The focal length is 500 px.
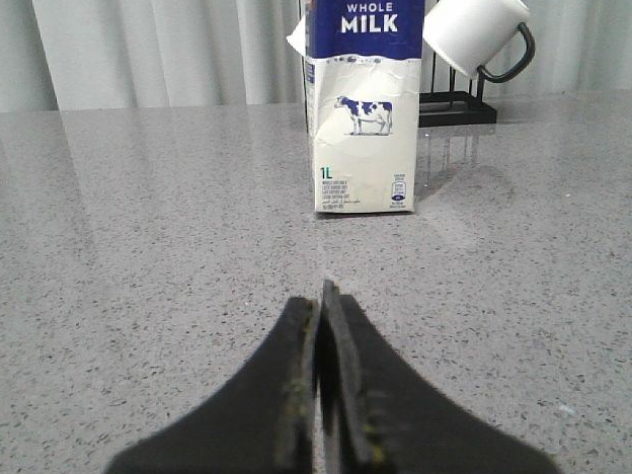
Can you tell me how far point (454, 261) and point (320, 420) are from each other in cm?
16.6

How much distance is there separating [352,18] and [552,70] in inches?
21.23

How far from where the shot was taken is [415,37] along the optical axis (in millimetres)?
307

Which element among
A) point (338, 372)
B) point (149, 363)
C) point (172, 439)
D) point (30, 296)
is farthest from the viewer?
point (30, 296)

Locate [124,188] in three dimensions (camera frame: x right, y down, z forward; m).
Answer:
(-0.171, -0.043, 0.445)

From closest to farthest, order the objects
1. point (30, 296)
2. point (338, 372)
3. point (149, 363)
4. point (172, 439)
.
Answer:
point (172, 439)
point (338, 372)
point (149, 363)
point (30, 296)

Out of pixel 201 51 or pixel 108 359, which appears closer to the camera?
pixel 108 359

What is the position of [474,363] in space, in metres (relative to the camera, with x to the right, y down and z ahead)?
(0.069, 0.055, 0.221)

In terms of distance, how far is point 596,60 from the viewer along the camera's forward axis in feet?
2.39

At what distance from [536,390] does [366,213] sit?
0.623 feet

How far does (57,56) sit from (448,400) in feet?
2.67

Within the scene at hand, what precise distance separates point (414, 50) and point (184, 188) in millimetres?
232

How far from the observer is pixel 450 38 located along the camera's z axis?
20.25 inches

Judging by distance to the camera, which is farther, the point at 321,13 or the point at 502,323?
the point at 321,13

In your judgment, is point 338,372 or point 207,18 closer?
point 338,372

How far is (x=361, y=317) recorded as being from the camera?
10.7 centimetres

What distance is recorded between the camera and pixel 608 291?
0.26 m

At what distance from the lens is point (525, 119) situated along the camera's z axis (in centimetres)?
59.3

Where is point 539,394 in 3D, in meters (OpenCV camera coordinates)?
(0.089, 0.063, 0.203)

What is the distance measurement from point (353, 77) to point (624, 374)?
21.9cm

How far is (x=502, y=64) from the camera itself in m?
0.72

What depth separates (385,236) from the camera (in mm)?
334

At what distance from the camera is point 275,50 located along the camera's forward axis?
28.45 inches
